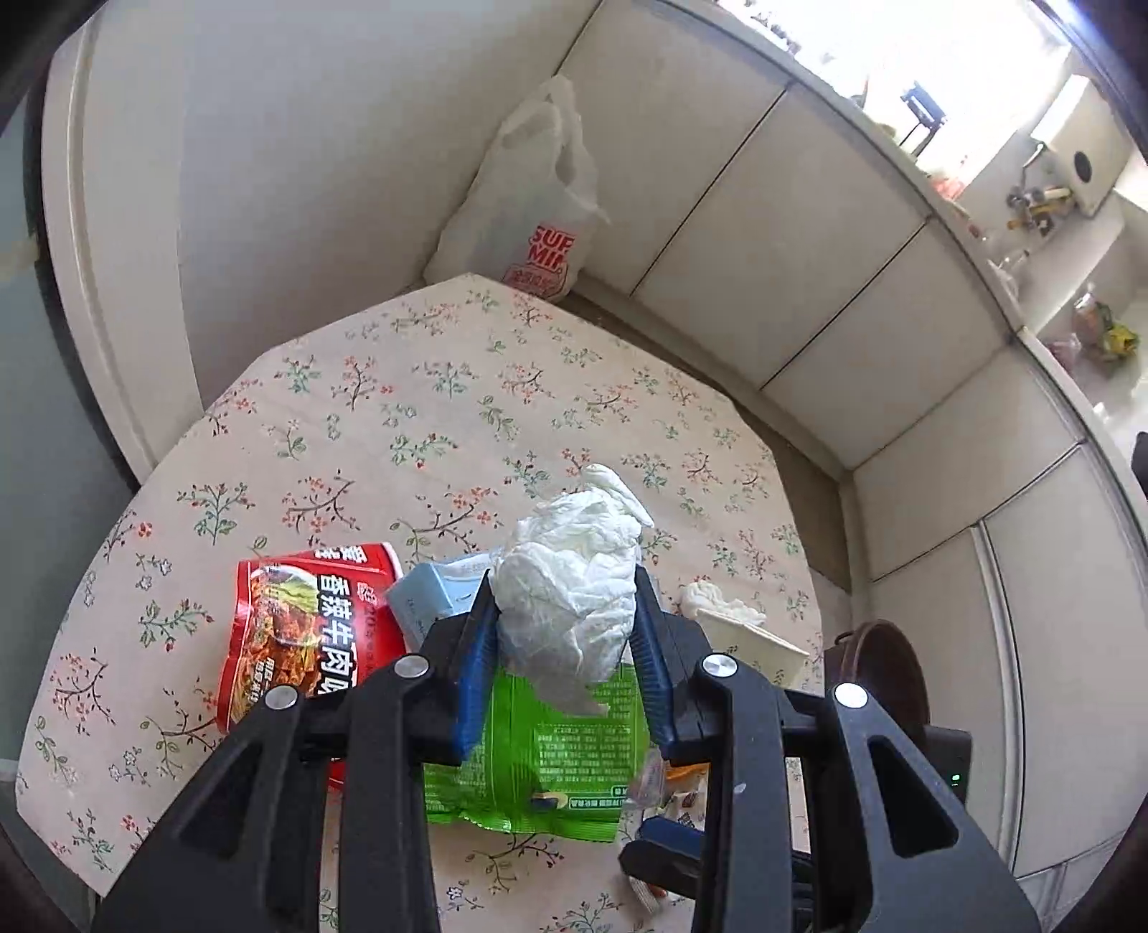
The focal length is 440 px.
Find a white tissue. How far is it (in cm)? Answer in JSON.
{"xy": [564, 571], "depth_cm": 9.8}
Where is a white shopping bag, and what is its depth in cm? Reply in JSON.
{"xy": [528, 215], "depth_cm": 68.4}
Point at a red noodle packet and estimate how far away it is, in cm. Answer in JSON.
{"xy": [313, 626], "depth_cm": 15.5}
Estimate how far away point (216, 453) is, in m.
0.232
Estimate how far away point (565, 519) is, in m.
0.111
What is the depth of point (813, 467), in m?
1.139
